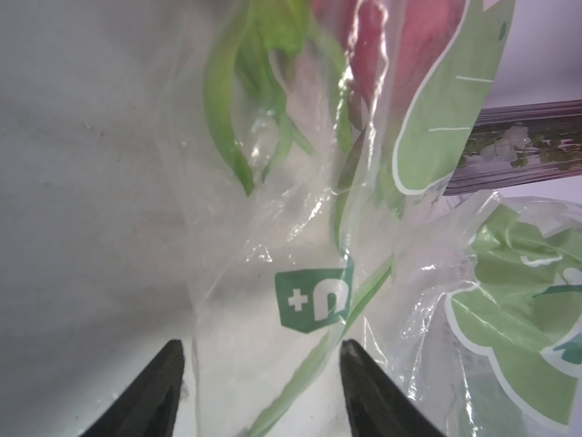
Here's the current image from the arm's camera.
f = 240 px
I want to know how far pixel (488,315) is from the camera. The camera is 19.1 cm from pixel (488,315).
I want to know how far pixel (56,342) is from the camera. The camera is 7.7 cm from pixel (56,342).
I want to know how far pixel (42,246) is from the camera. The camera is 7.4 cm from pixel (42,246).
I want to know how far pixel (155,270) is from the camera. The camera is 10.1 cm from pixel (155,270).
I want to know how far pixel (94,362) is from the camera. The camera is 8.5 cm from pixel (94,362).
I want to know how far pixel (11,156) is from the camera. The camera is 6.8 cm from pixel (11,156).
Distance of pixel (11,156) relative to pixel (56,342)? I'd say 5.9 cm.
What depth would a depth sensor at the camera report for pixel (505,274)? Roughly 18.8 cm from the viewpoint.
